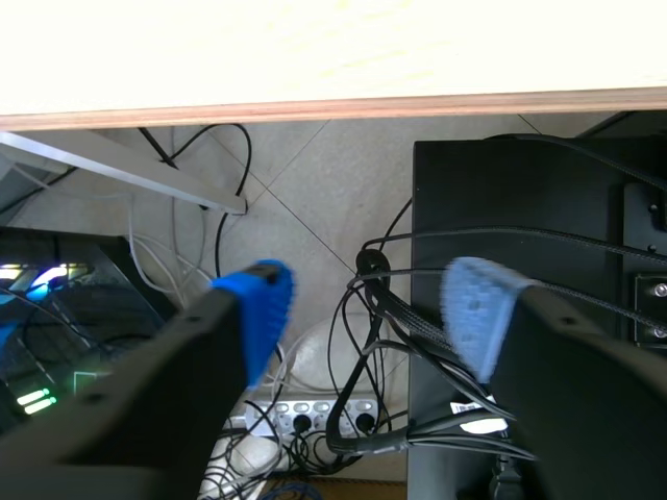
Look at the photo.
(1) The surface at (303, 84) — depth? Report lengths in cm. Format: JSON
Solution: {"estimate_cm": 11.6}
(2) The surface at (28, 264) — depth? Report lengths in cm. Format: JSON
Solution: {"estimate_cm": 70.8}
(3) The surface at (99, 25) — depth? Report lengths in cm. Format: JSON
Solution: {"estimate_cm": 12.5}
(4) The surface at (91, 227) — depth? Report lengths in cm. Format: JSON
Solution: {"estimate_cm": 91.4}
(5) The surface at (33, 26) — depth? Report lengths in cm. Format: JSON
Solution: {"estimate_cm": 12.8}
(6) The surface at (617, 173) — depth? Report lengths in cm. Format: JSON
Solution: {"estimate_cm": 31.0}
